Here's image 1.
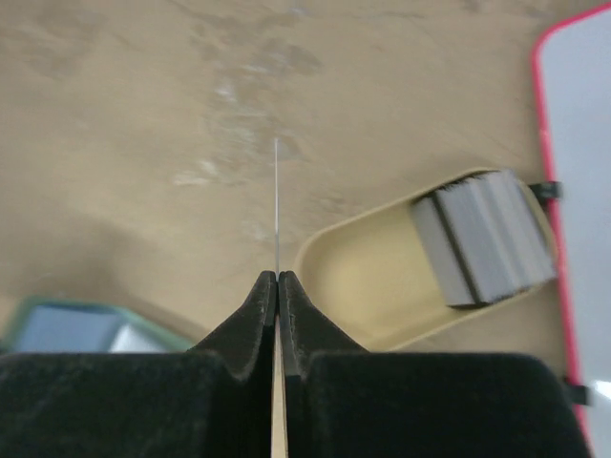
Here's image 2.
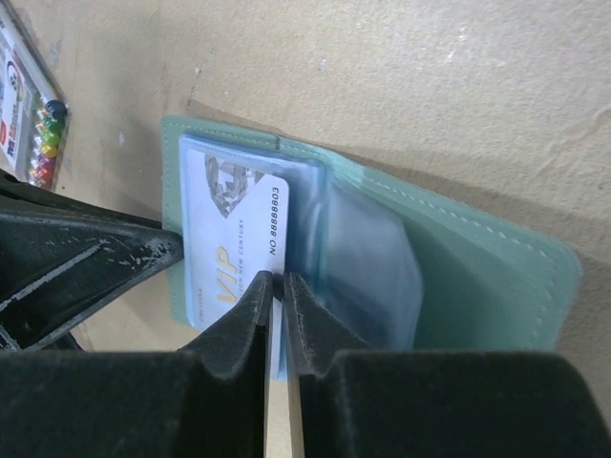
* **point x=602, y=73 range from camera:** 9.0 cm
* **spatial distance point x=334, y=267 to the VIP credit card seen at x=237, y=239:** 3.7 cm
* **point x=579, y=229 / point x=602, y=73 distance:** 3.4 cm
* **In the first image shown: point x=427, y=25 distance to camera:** 38.6 cm
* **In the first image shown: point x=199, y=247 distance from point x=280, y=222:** 7.4 cm
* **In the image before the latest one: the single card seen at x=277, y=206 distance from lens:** 36.1 cm
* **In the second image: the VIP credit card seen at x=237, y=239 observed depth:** 14.9 cm
